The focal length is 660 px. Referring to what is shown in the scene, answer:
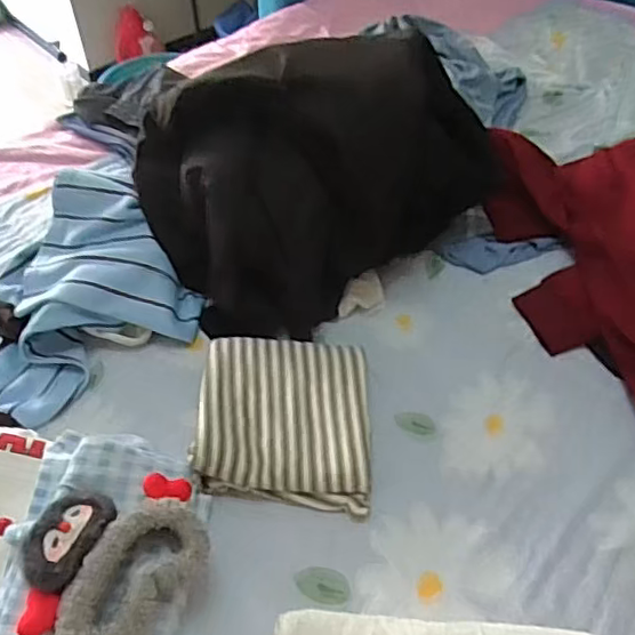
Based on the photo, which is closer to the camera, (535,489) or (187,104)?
(535,489)

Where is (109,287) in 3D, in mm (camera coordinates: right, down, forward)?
(-263, -38, 837)

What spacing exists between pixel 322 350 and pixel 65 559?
1.246 feet

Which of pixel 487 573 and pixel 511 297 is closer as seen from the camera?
pixel 487 573

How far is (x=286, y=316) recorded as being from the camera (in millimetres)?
848

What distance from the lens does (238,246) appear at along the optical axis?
822 millimetres

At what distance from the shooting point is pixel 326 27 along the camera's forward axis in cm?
144.9

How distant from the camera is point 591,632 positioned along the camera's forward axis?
0.647 m

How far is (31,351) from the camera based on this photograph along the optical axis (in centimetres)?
82.7

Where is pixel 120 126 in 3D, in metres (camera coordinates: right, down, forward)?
(-0.354, -0.344, 1.191)

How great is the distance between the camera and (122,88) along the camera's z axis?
1206 mm

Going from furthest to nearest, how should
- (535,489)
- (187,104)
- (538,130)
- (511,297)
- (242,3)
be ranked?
(242,3) → (538,130) → (511,297) → (187,104) → (535,489)

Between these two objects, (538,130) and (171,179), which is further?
(538,130)

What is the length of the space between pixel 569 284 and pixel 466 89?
0.491 m

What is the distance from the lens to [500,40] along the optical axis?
1430mm

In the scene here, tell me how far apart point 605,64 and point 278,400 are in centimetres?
111.7

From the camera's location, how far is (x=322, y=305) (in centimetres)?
87.9

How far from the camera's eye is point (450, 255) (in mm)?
1001

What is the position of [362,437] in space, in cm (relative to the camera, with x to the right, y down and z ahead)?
(5.0, 13.3, 73.3)

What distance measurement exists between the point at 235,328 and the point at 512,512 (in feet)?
1.280

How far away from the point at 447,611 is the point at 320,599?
4.98 inches

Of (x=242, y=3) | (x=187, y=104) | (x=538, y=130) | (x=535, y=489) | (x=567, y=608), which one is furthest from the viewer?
(x=242, y=3)

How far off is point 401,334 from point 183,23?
153.2 centimetres
